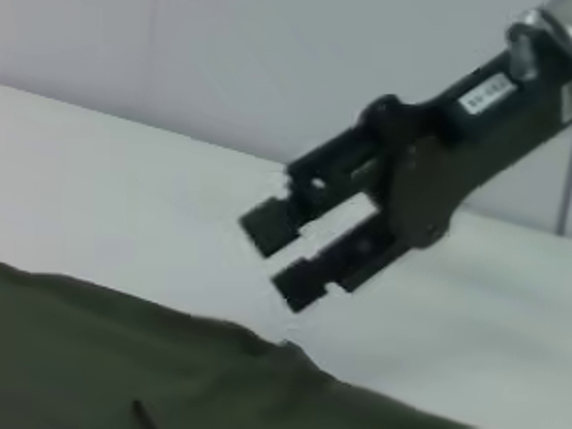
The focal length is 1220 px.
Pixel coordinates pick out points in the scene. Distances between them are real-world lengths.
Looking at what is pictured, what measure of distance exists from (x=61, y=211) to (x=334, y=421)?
0.30 m

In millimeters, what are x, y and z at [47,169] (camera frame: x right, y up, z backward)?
(-164, 31, -844)

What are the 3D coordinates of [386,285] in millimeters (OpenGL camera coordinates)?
(59, -42, -716)

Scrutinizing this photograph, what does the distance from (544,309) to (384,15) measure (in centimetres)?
28.6

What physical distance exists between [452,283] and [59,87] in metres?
0.45

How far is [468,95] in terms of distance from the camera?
20.17 inches

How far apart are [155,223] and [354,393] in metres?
0.26

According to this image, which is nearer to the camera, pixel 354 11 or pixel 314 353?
pixel 314 353

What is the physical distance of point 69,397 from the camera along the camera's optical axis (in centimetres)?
52.2

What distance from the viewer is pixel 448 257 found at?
0.78 meters

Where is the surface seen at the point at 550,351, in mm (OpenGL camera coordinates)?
(141, -73, -650)

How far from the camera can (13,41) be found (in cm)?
105.7

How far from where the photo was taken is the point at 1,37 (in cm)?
106.1

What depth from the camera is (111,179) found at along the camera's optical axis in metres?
0.84

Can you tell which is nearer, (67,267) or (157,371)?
(157,371)

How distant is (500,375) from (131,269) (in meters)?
0.21

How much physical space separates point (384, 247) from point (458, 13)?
1.261ft

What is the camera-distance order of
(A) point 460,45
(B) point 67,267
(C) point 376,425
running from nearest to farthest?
(C) point 376,425, (B) point 67,267, (A) point 460,45

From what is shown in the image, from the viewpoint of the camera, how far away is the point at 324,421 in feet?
1.73

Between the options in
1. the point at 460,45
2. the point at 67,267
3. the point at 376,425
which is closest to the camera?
the point at 376,425

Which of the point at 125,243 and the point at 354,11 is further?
the point at 354,11

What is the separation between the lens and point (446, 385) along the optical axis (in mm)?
591

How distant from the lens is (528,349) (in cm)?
64.8
